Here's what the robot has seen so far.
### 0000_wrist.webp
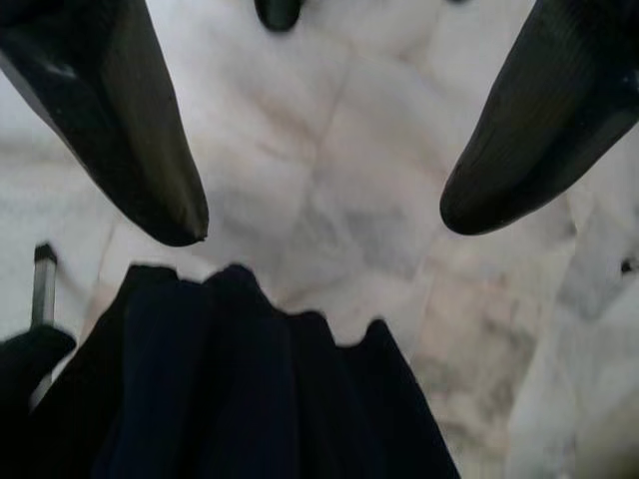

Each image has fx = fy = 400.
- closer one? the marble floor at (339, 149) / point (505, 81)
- point (505, 81)
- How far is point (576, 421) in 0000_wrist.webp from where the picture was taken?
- 39.2 inches
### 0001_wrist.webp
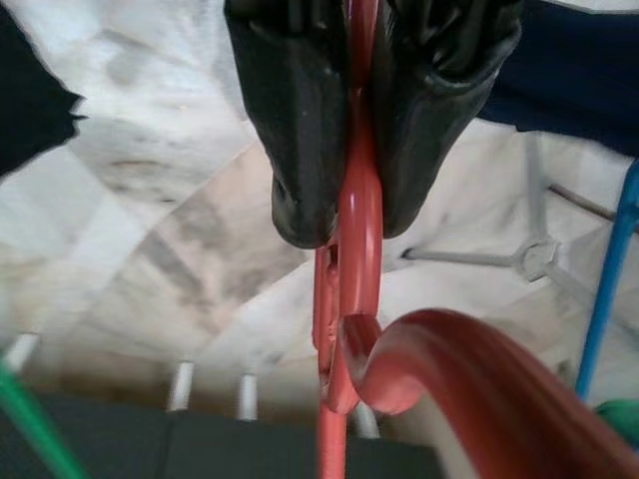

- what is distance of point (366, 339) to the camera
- 2.8 inches
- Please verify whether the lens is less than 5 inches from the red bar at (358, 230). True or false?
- true
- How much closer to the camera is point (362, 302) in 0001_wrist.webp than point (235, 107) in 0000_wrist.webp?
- 21.4 inches
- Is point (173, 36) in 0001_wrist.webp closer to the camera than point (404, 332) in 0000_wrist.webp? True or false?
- true
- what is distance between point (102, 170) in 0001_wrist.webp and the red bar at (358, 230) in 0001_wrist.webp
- 34.1 inches
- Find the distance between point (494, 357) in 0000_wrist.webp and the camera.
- 34.8 inches
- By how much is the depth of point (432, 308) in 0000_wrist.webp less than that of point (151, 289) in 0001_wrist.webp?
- 6.4 inches
